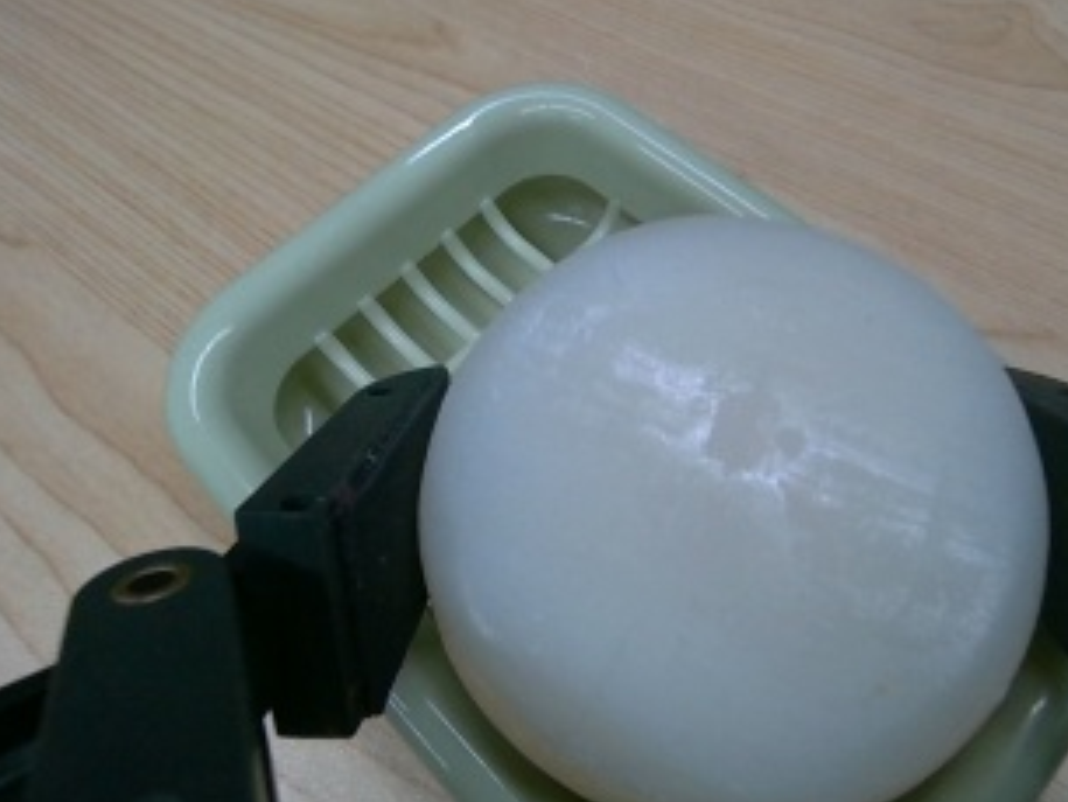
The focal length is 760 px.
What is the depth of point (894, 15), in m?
0.175
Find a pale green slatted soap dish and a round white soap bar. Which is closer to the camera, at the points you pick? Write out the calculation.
Pale green slatted soap dish: pixel (544, 169), depth ~ 12.9 cm
Round white soap bar: pixel (737, 502), depth ~ 6.8 cm
Comparison: 6.8 < 12.9
Closer: round white soap bar
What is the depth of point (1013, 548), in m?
0.070
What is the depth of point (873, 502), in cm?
6.8
